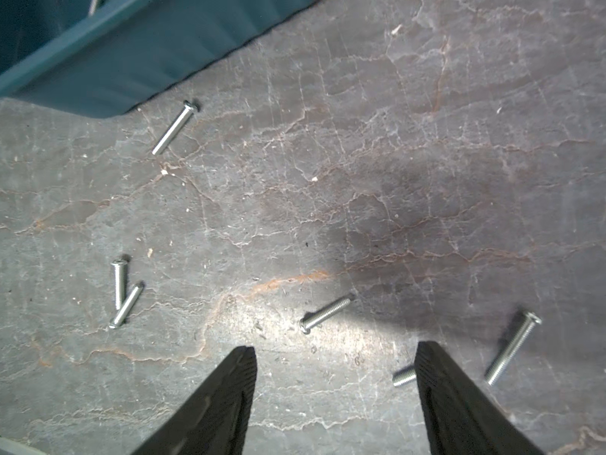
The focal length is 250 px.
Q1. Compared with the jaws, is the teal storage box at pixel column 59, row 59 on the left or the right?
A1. left

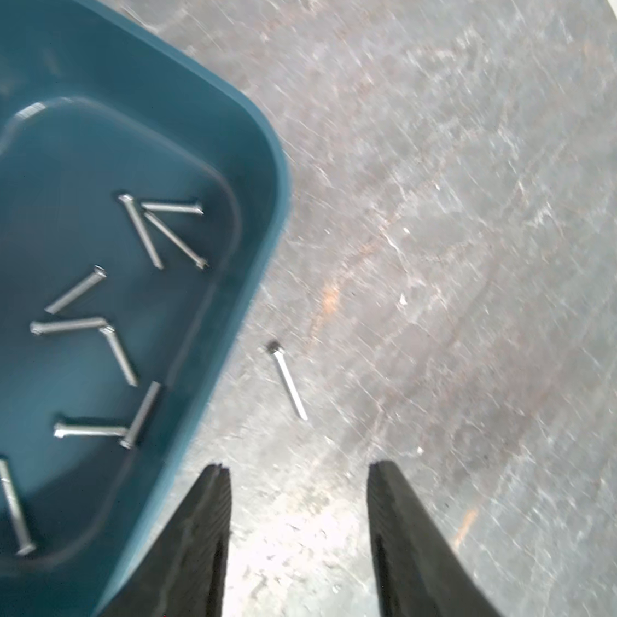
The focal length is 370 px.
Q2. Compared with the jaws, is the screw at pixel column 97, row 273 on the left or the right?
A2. left

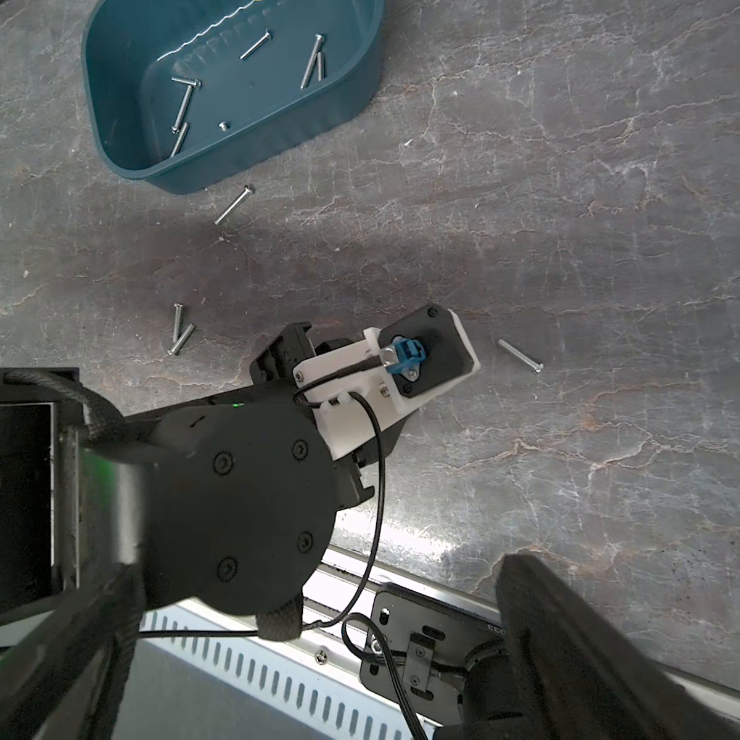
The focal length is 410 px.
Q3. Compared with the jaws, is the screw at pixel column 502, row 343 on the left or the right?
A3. right

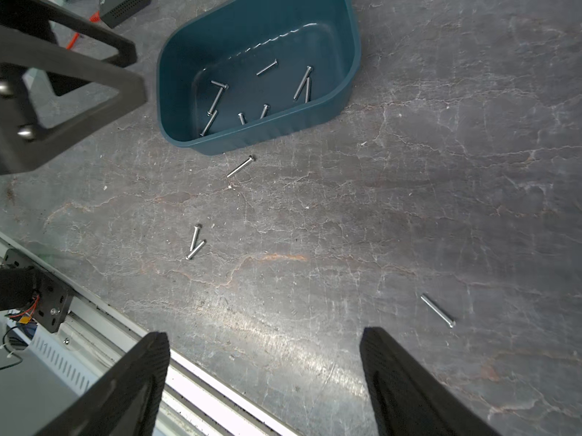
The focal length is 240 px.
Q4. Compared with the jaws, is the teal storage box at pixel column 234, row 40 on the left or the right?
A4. left

